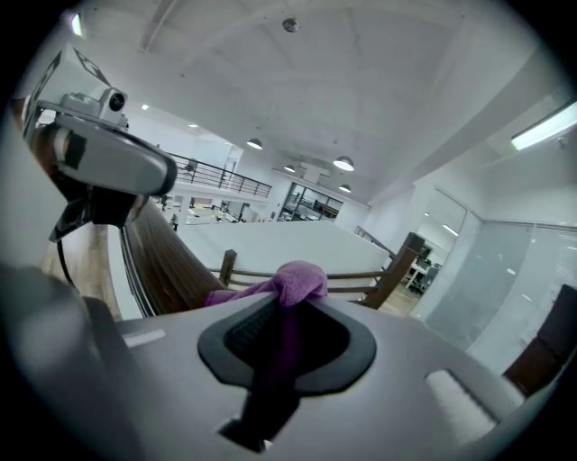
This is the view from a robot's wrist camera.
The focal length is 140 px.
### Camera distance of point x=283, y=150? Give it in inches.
273.8 inches

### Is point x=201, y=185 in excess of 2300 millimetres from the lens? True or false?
true

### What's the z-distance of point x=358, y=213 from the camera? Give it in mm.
6441 millimetres

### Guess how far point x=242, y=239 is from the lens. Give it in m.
1.989 metres

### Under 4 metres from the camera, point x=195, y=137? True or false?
false

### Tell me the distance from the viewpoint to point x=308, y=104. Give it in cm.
288.0 centimetres

